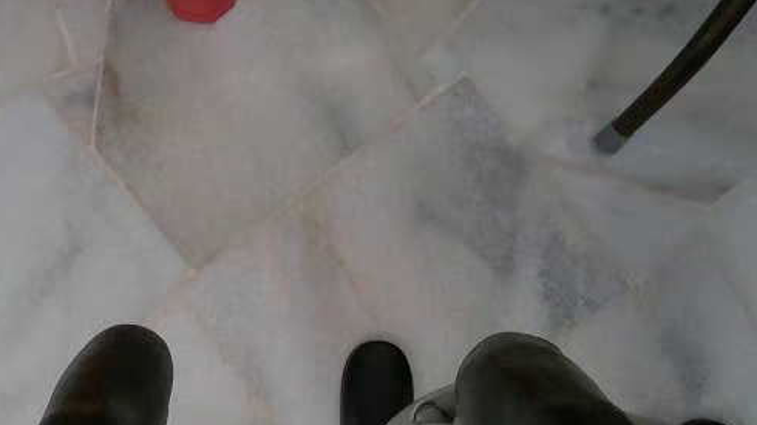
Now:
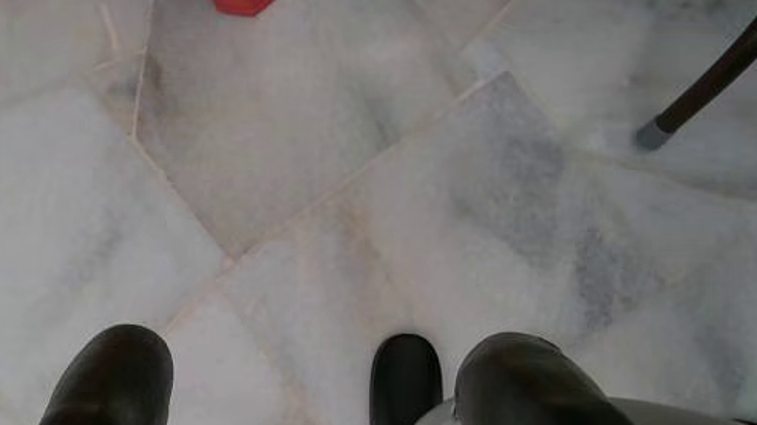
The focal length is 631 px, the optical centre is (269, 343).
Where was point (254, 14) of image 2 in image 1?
[212, 21]
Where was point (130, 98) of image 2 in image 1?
[88, 107]
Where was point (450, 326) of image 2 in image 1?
[417, 332]
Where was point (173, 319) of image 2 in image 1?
hidden
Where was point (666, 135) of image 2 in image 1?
[624, 138]
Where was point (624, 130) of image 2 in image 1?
[583, 134]
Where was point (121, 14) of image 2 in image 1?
[77, 22]
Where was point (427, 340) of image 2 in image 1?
[396, 347]
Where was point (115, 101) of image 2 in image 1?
[72, 110]
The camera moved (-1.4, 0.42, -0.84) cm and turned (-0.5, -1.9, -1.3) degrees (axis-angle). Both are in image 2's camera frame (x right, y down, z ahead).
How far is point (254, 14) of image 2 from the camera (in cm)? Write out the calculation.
Match in image 1: (212, 21)
Lens distortion: small
Corrected for the turn = (212, 21) rotated by (0.5, 1.9, 1.3) degrees = (240, 14)
Disparity in x = 240 − 254 = -14 px
Pixels from centre = 240 − 269 = -29 px
Depth = (focal length × move right − pixels from centre × move ahead) / disparity = (631 × (-1.4) − (-29) × (-0.84)) / (-14) = (-883.4 − 24.36) / (-14) = -907.76 / (-14) = 64.8 cm
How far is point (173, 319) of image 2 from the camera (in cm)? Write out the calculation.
Match in image 1: hidden, so can't triangulate
Estimated depth ≈ 65.7 cm
